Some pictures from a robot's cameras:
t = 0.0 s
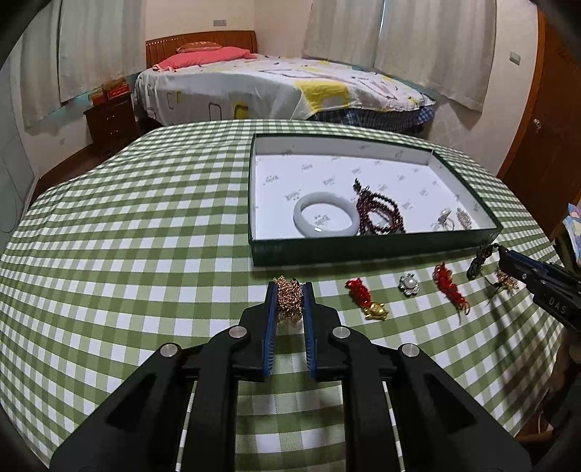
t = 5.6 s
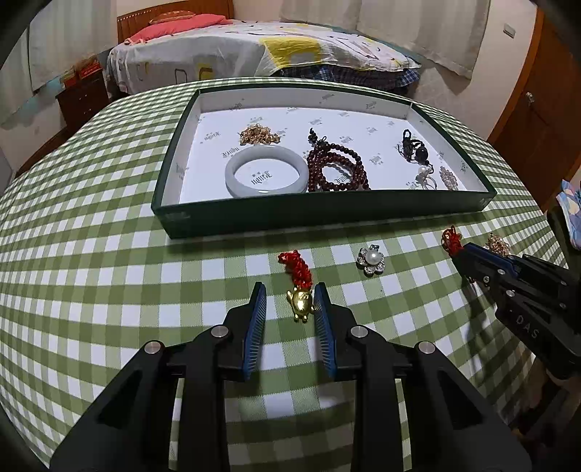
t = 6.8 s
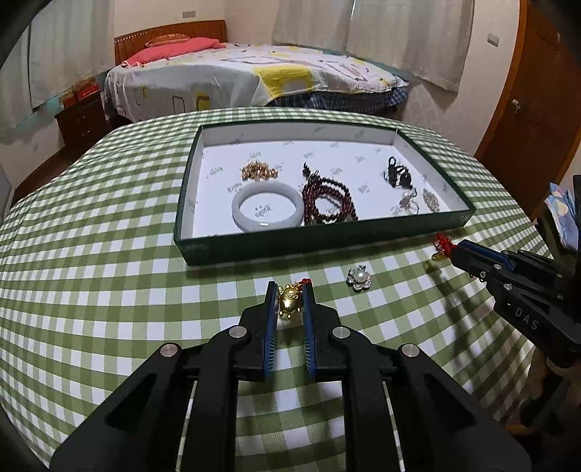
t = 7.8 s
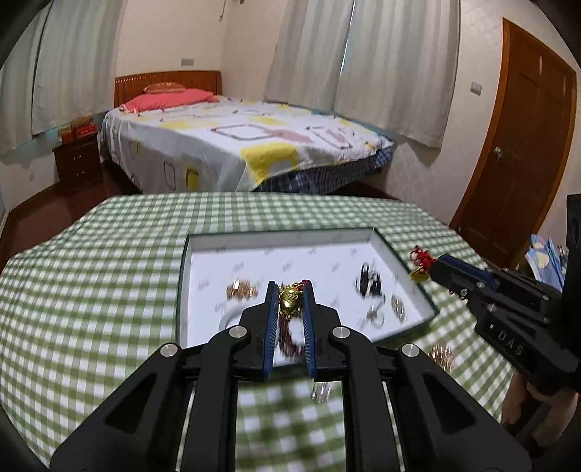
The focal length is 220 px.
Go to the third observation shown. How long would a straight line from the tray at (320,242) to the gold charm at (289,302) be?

Approximately 7.0 cm.

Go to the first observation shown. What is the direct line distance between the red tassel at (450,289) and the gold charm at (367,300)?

Roughly 9.2 cm.

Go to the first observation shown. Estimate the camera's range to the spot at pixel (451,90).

Somewhere near 104.6 cm.

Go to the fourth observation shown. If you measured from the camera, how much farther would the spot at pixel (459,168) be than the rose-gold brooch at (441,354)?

My estimate is 106.8 cm.

